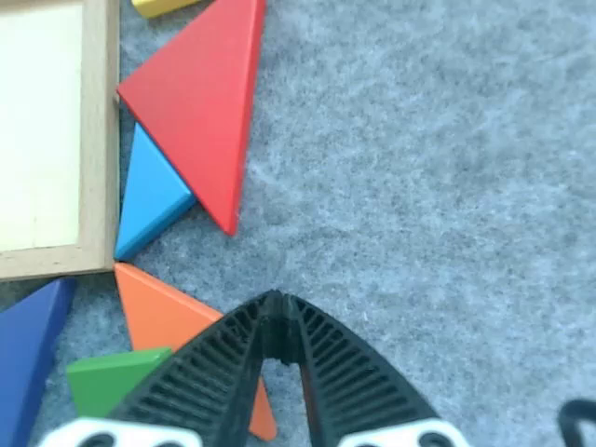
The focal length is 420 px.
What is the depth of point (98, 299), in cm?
14.6
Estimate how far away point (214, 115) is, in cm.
13.9
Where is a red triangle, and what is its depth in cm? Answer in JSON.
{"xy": [189, 95], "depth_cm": 14.2}
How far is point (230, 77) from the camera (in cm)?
14.1
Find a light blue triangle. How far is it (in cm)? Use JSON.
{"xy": [158, 196], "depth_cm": 13.8}
